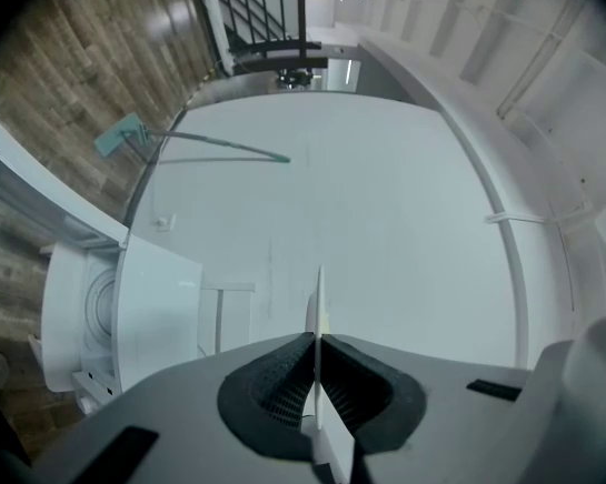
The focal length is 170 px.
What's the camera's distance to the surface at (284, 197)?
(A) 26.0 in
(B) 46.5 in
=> A
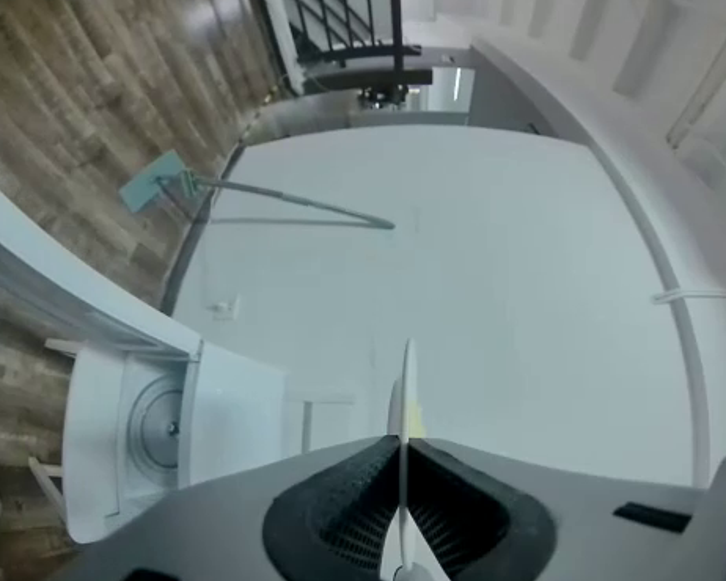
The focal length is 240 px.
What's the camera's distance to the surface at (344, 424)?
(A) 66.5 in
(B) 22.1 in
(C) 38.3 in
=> B
